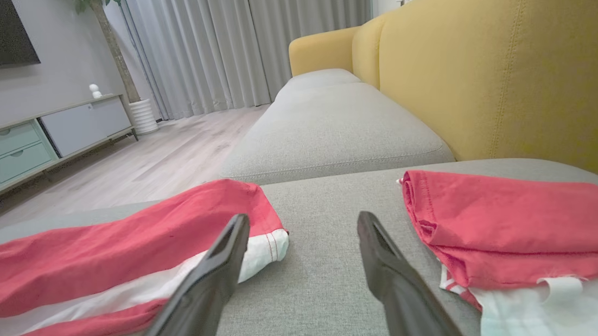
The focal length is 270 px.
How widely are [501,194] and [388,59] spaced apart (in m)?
1.148

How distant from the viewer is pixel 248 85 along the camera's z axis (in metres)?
3.616

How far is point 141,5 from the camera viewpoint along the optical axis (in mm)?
3356

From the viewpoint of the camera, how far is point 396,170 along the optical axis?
1.360 ft

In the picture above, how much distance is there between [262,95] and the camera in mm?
3651

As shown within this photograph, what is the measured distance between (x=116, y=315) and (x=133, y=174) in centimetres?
192.6

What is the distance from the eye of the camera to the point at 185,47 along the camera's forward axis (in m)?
3.507

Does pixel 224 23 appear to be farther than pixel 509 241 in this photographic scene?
Yes

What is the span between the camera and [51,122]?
6.428 feet

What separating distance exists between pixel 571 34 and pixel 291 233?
0.523 metres

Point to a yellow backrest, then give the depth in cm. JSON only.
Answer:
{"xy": [494, 75], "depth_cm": 47.7}

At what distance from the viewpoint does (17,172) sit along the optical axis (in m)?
1.677

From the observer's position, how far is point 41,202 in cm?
164.9

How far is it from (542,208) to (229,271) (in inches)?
10.70

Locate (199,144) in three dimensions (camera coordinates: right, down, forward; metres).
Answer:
(-0.826, -0.189, 2.269)

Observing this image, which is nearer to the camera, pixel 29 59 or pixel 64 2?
pixel 29 59

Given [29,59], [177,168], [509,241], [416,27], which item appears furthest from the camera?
[29,59]

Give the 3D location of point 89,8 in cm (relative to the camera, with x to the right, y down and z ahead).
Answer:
(-215.1, -163.9, 284.9)
